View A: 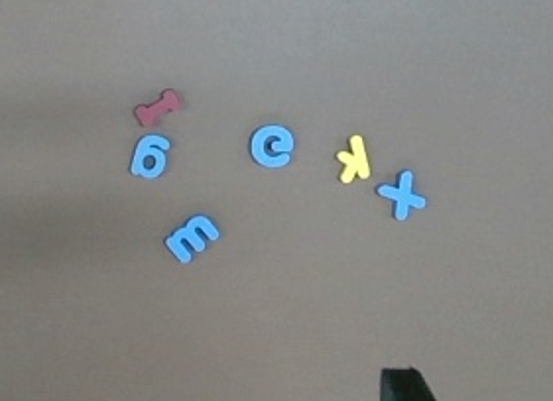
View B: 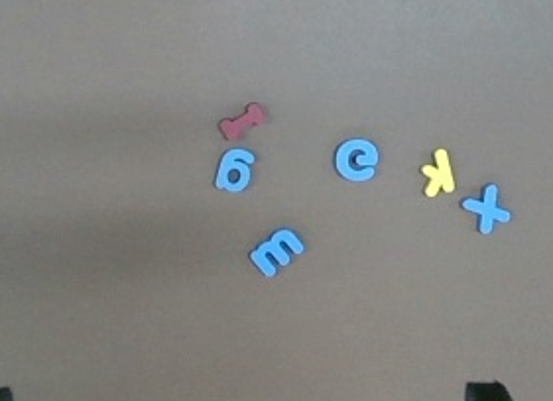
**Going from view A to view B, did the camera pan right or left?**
Left.

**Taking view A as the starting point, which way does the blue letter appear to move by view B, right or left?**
Right.

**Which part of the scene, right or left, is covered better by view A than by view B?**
Right.

